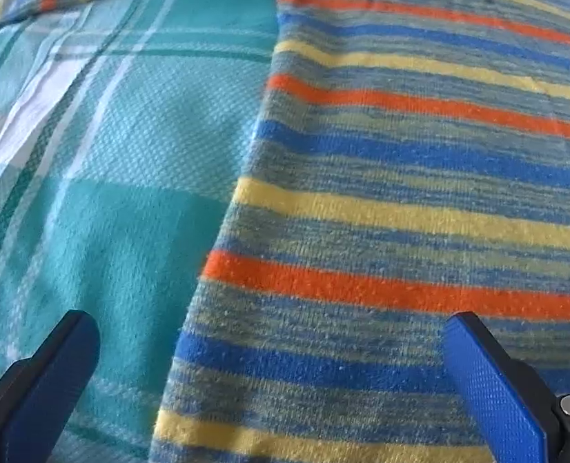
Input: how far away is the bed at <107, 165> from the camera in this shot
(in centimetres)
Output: about 16.3 centimeters
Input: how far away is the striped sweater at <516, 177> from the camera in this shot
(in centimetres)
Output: about 14.8 centimeters
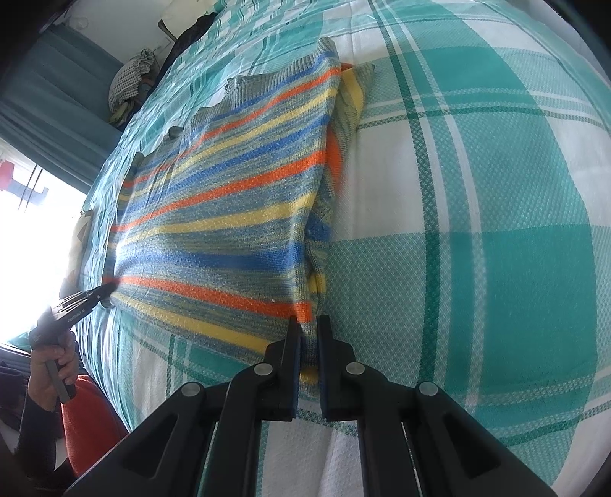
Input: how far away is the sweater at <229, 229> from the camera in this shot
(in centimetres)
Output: about 14.7 centimeters
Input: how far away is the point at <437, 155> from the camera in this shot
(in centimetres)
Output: about 10.1 centimeters
